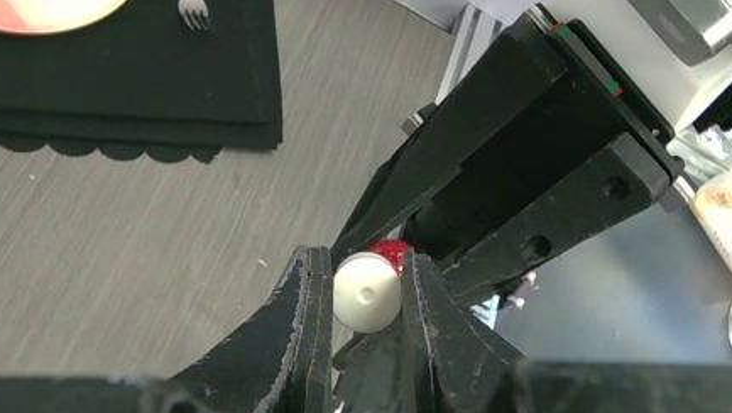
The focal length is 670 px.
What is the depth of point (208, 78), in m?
0.61
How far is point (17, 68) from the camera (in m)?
0.54
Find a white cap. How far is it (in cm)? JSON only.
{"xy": [367, 302], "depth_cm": 15.6}
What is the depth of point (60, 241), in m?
0.51
